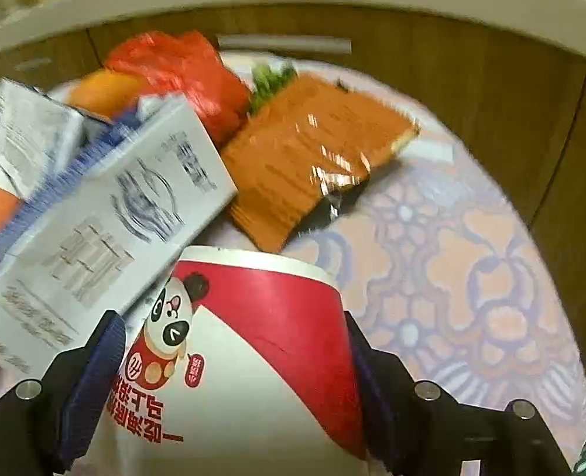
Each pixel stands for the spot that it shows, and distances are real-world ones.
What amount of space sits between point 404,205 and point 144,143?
0.128 meters

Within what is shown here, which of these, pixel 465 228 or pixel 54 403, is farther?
pixel 465 228

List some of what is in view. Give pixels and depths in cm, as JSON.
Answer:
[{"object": "orange foil packet", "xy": [314, 154], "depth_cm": 16.6}, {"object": "red plastic bag", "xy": [182, 77], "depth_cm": 18.3}, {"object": "pink patterned cloth", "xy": [464, 271], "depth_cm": 15.6}, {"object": "red-and-white panda paper cup", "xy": [248, 376], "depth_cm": 7.4}]

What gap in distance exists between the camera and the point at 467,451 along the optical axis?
0.063 metres

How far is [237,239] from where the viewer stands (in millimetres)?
175

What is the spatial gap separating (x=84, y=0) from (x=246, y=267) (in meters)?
0.457

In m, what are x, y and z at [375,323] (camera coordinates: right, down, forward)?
(0.034, 0.034, 0.142)

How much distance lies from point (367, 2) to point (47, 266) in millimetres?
294

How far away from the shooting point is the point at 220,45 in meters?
0.335

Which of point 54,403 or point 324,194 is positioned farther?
point 324,194

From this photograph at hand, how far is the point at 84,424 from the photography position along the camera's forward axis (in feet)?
0.218

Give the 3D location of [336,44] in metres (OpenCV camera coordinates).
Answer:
(0.046, -0.174, 0.294)

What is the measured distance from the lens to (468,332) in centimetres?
13.7

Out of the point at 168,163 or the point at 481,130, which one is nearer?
the point at 168,163

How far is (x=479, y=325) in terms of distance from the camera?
13.9 centimetres

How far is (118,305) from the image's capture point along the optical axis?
0.134 meters

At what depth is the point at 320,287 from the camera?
9.2 centimetres

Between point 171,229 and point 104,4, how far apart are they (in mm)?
371
